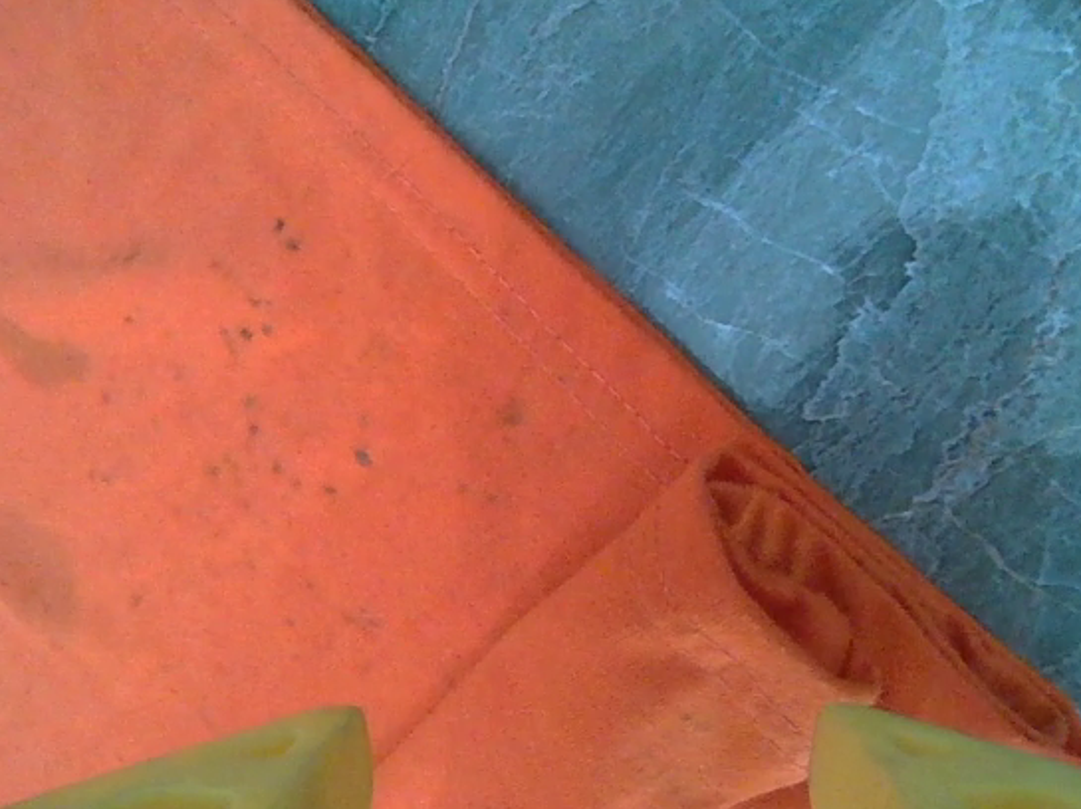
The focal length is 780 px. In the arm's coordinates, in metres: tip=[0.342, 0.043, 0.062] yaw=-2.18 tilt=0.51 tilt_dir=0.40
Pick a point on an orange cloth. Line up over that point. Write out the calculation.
Orange cloth: pixel (304, 431)
Spot straight below the gripper: (673, 642)
Gap right in the picture: about -0.087 m
Gap up in the picture: about 0.026 m
Picture right, in the arm's axes = (cos(yaw), sin(yaw)) = (cos(-2.18), sin(-2.18)) = (-0.572, -0.820)
Picture up, in the arm's axes = (-sin(yaw), cos(yaw)) = (0.820, -0.572)
Move = gap right * picture right + gap up * picture up = -0.087 * (-0.572, -0.820) + 0.026 * (0.820, -0.572) = (0.071, 0.056) m
Target = tip + move = (0.342, 0.043) + (0.071, 0.056) = (0.413, 0.099) m
Distance to move = sqrt(0.071^2 + 0.056^2) = 0.090 m
Already lined up (within 0.02 m)? 0.090 >= 0.02, so no
